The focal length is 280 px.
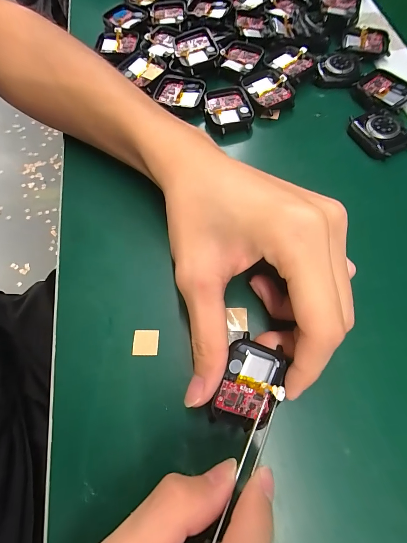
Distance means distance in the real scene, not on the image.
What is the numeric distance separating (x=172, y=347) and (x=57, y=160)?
53.53 inches

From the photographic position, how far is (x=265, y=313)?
0.583 ft

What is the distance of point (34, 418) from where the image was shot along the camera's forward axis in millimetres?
316

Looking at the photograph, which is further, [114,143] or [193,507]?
[114,143]

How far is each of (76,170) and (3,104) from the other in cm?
164.5

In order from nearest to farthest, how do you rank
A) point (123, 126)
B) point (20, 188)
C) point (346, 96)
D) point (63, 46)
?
point (123, 126)
point (63, 46)
point (346, 96)
point (20, 188)

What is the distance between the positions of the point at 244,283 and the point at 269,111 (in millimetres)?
162

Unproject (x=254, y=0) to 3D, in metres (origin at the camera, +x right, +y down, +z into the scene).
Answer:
(0.056, -0.294, 0.300)

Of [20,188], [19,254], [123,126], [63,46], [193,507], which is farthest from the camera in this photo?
[20,188]

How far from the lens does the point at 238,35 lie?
0.273 meters

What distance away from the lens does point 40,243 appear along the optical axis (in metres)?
1.063

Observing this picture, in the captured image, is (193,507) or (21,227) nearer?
(193,507)

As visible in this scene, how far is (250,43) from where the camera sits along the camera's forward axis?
0.895 feet

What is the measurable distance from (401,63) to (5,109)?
1729mm

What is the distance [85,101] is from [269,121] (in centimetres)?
15.0

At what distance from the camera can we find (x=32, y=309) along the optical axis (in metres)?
0.346

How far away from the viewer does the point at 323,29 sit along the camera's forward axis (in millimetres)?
273

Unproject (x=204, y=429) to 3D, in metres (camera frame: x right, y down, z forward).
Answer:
(0.001, 0.090, 0.158)

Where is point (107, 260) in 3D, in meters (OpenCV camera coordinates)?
(-0.068, -0.008, 0.198)

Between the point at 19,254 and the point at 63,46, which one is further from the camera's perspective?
the point at 19,254

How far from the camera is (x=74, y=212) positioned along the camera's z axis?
0.219 m

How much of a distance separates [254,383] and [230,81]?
254 millimetres

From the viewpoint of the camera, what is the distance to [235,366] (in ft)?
0.474
